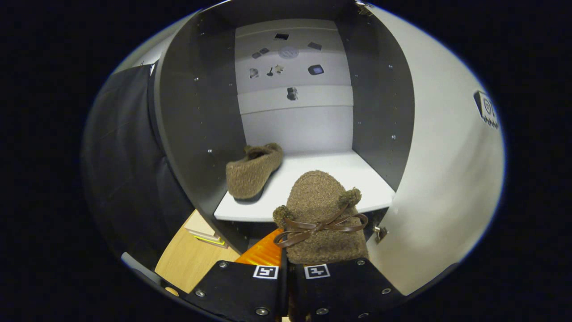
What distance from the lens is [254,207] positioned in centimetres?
23.4

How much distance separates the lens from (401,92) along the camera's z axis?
6.20 inches

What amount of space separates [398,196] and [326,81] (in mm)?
384

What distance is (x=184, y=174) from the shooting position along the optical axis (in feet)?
0.560

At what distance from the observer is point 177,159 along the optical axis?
156 millimetres

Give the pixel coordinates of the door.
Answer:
[447, 179]

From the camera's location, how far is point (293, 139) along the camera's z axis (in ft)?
1.444

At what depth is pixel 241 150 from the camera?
0.394 meters

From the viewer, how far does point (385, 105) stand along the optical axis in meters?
0.220

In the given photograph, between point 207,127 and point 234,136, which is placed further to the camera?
point 234,136

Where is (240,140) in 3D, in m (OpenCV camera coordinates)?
(-0.141, -0.085, 0.393)

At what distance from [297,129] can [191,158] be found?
31.3cm

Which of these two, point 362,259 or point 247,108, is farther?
point 247,108

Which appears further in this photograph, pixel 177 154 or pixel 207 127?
pixel 207 127

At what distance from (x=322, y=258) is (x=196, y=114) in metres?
0.274

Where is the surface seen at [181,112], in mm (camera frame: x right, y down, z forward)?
(-160, -92, 157)

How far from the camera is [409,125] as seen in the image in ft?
0.547

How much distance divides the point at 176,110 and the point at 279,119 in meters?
0.301
